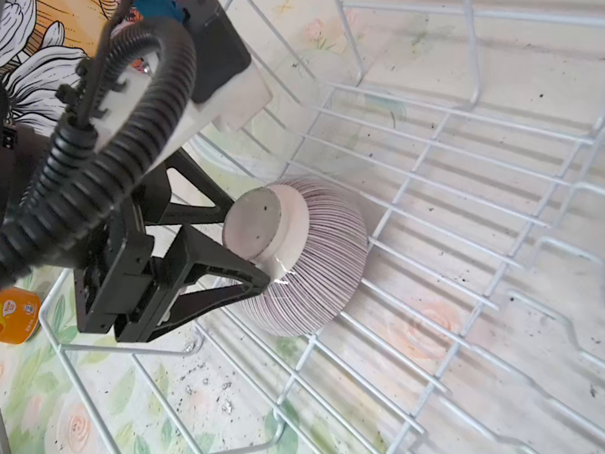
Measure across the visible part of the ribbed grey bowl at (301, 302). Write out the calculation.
Physical span: about 9.9 cm
Edges: (282, 335), (333, 187)
Apparent span = sqrt((333 - 282)^2 + (335 - 187)^2) = 157 px
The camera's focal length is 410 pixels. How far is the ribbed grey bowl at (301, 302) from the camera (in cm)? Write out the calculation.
Depth = focal length * physical span / apparent span = 410 * 9.9 / 157 = 25.9 cm
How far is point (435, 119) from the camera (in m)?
0.313
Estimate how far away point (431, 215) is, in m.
0.289
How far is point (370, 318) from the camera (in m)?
0.289
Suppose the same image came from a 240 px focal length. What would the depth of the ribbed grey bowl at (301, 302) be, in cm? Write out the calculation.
Depth = focal length * physical span / apparent span = 240 * 9.9 / 157 = 15.1 cm
